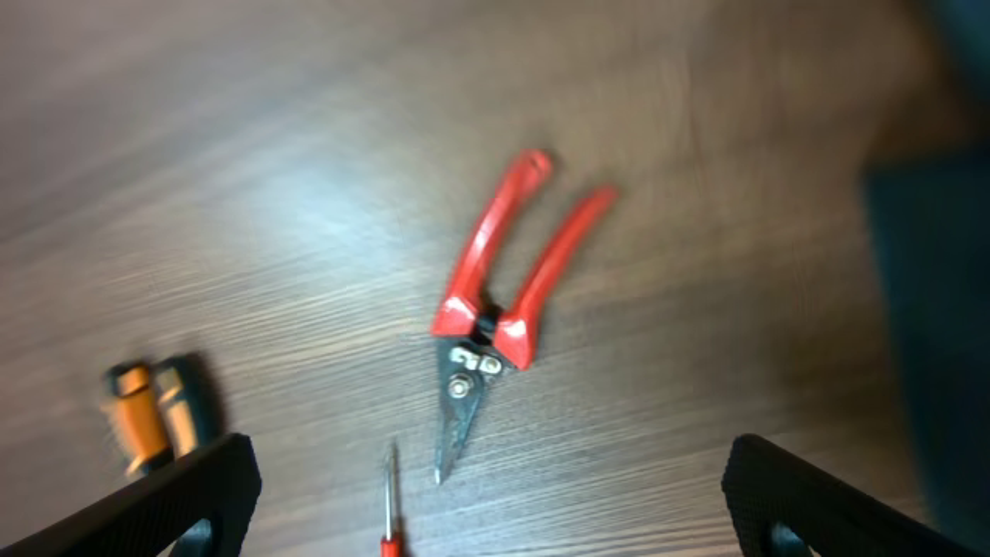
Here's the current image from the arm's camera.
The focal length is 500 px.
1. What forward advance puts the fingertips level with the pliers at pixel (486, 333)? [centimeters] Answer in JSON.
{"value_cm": 13.5}
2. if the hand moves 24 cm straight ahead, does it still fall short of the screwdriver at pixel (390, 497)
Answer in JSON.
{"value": false}
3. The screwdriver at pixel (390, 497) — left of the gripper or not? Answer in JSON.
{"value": true}
